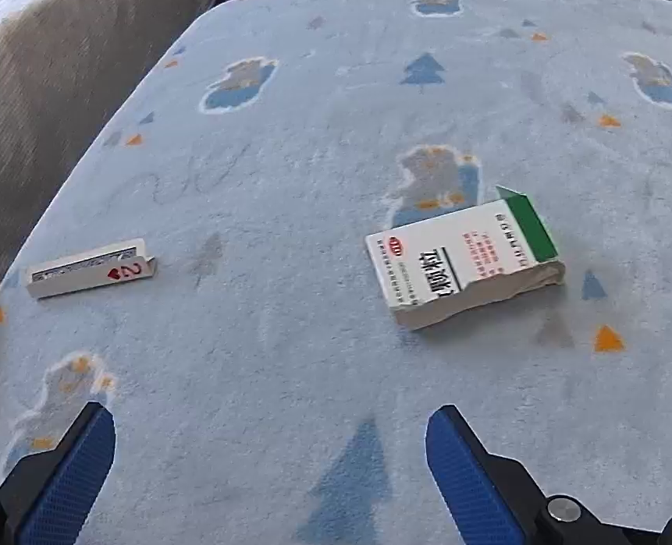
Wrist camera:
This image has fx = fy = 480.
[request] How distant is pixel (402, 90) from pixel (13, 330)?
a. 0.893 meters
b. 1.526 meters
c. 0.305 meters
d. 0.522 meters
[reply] c.
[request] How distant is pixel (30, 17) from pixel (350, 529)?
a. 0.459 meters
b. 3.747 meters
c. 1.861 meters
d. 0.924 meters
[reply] d.
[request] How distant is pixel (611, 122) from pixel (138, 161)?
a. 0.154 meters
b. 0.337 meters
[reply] b.
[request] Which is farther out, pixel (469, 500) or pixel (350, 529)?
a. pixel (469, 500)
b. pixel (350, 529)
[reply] b.
